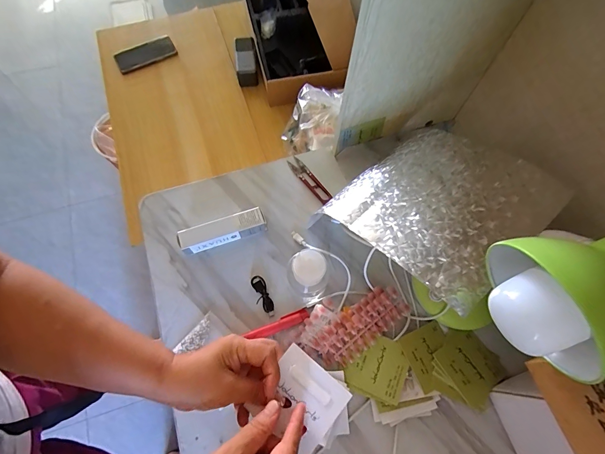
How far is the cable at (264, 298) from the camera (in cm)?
51.7
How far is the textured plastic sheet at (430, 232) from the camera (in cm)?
42.9
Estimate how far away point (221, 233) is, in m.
0.527
